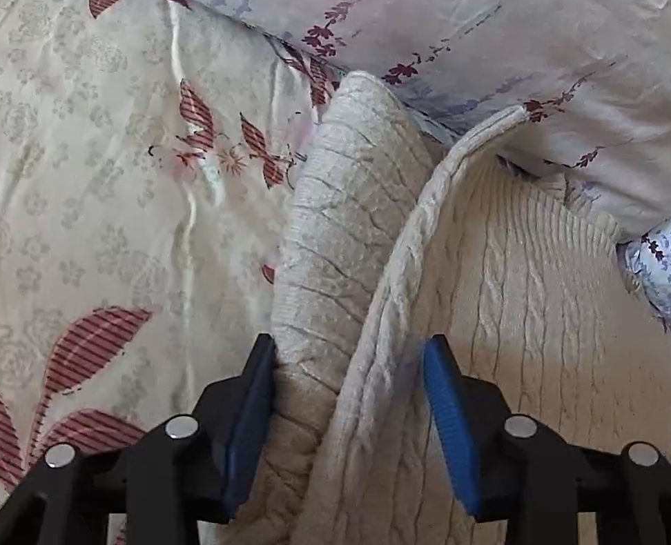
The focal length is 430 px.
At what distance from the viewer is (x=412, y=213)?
138 millimetres

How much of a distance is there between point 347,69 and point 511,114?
0.08 m

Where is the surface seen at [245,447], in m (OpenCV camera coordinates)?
(-0.018, 0.035, 0.079)

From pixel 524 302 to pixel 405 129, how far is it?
85mm

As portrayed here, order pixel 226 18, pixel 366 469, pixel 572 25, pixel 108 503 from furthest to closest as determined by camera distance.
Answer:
pixel 226 18 → pixel 572 25 → pixel 366 469 → pixel 108 503

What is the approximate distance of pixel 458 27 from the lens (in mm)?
132

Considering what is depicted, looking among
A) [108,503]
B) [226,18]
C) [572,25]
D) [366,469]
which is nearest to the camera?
[108,503]

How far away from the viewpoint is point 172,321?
0.364ft

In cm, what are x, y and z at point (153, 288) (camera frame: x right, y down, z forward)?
(-5.0, 0.5, 11.1)

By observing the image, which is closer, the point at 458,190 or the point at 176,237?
the point at 176,237

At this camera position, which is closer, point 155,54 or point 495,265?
point 155,54

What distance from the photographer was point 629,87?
0.14m

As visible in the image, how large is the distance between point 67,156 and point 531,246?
190 mm

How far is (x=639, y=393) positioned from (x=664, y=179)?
0.14m

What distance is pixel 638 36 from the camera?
0.390 feet

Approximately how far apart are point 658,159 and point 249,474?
0.26m

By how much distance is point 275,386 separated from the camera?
0.11m

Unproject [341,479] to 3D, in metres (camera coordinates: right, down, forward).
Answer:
(0.001, 0.051, 0.096)

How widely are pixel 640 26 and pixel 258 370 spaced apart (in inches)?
7.24

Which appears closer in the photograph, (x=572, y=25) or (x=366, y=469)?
(x=366, y=469)

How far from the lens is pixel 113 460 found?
0.07 metres

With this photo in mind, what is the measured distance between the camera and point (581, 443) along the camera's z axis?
0.15 m

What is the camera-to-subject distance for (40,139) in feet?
0.34
